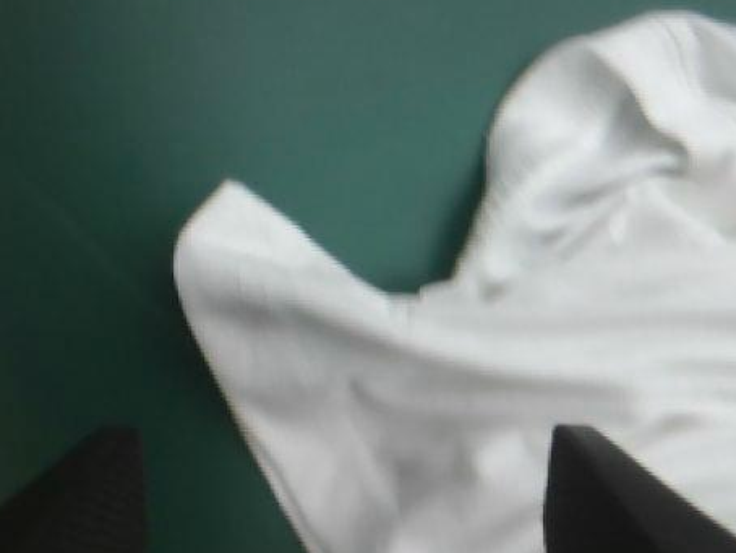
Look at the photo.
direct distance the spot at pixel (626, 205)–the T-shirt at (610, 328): 0.036 m.
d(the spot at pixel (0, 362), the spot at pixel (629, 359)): 0.168 m.
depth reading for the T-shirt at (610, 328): 0.228 m.
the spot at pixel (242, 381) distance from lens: 0.211 m.
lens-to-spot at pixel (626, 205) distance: 0.232 m.
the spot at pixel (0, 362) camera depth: 0.203 m.
